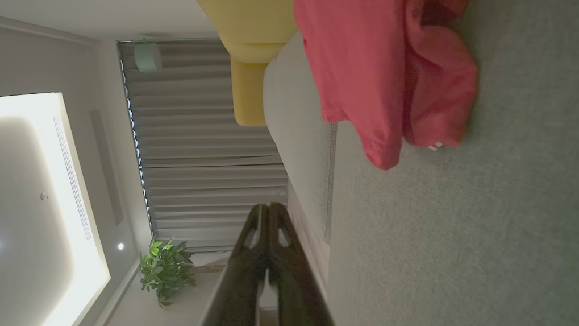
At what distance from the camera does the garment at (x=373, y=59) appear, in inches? About 6.3 in.
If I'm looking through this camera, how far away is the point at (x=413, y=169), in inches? Somewhere near 7.8 in.
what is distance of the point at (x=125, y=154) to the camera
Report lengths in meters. Close to 3.476 m.
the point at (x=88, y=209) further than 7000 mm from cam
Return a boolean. false
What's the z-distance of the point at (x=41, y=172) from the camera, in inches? 94.5 in.
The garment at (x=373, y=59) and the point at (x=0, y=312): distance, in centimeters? Roughly 309.7 cm.
